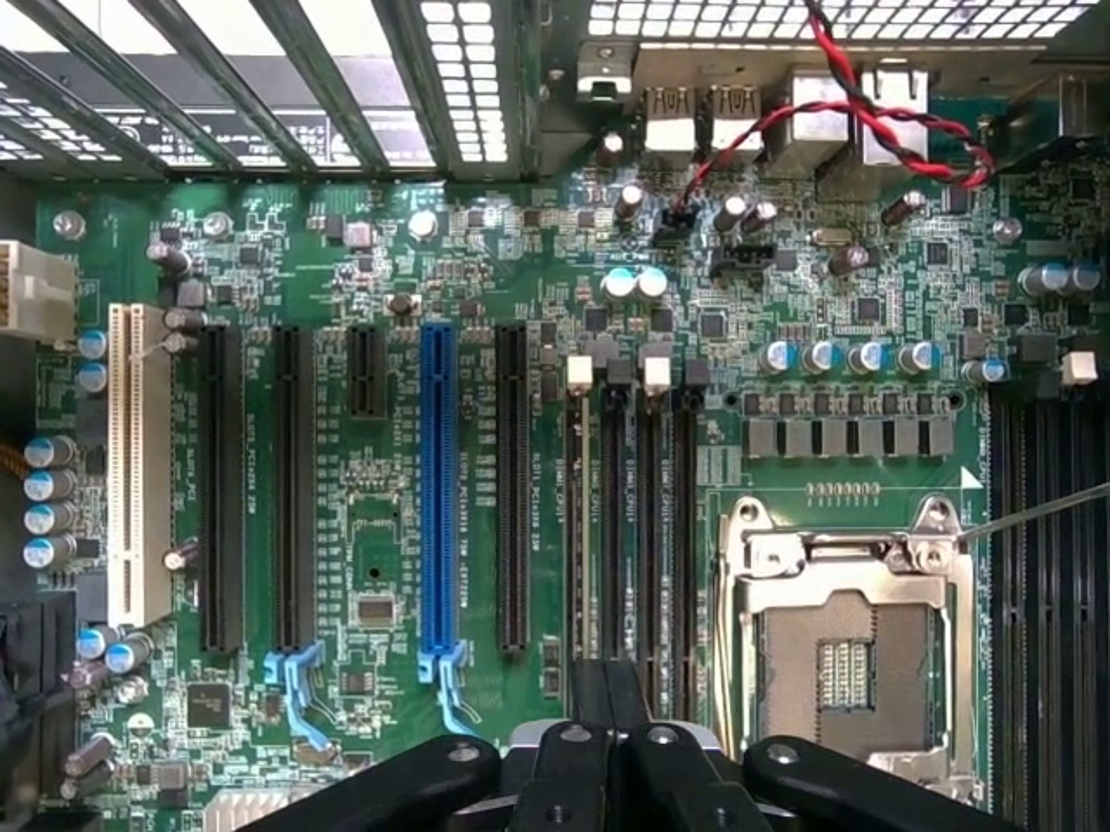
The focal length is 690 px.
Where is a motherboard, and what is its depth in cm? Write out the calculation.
Pixel: (391, 451)
Edge pixels: (32, 508), (988, 475)
Apparent size = sqrt((988 - 32)^2 + (508 - 475)^2) = 957 px
Actual size: about 27.1 cm
Depth = focal length * actual size / apparent size = 690 * 27.1 / 957 = 19.5 cm
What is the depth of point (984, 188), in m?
0.200
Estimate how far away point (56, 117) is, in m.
0.157
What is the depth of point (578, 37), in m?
0.158
